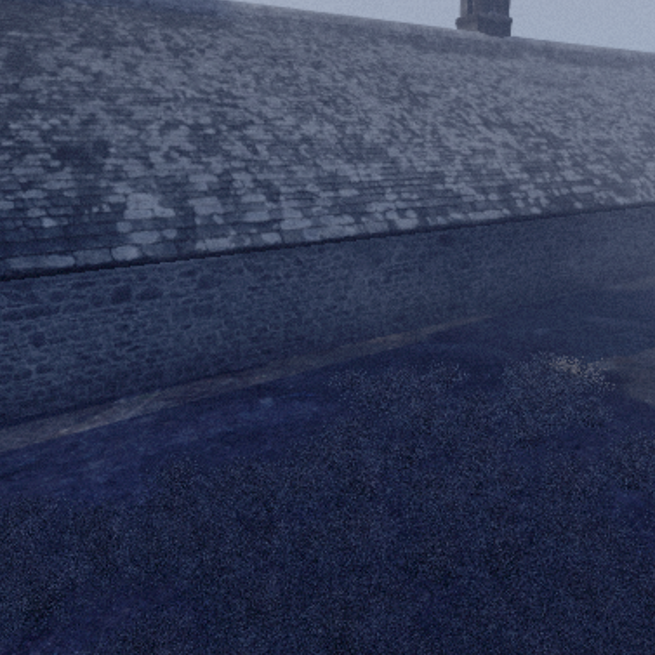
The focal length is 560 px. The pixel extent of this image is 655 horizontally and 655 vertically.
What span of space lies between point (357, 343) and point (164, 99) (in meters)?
7.70

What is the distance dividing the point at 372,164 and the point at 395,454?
9.04 m

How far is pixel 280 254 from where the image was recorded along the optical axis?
13012 millimetres

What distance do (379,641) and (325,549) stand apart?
1252 millimetres

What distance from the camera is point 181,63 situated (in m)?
14.8

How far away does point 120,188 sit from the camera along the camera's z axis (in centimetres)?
1223

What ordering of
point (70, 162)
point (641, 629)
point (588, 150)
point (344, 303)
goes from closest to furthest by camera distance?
point (641, 629), point (70, 162), point (344, 303), point (588, 150)

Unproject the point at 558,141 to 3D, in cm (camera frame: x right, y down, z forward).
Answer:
(830, -667, 1890)

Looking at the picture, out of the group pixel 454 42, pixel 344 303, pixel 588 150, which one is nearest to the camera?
pixel 344 303

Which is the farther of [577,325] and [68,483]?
[577,325]

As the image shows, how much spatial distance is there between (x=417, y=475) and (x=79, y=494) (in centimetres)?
515

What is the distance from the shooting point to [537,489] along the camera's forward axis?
26.7 feet

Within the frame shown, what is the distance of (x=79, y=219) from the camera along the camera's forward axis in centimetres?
1155

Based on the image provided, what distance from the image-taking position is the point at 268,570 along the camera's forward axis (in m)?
6.66

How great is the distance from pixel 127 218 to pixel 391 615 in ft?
30.6

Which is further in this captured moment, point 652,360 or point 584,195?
point 584,195

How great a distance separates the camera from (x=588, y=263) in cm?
1817

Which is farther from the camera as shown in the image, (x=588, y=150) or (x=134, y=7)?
(x=588, y=150)

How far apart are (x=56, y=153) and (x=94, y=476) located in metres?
6.94

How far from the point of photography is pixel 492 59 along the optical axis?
2087 centimetres

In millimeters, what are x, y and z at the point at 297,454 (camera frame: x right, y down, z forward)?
(-415, 1962, 8858)

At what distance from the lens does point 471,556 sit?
6669mm

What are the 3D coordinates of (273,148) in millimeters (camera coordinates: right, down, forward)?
(-1308, -4596, 14237)
